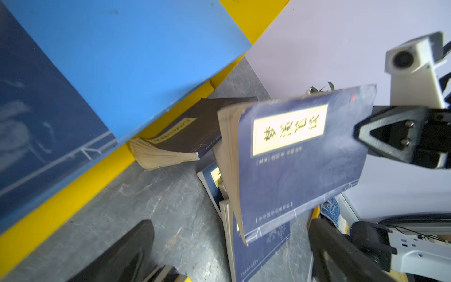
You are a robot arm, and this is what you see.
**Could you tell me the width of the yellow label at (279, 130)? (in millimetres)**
29

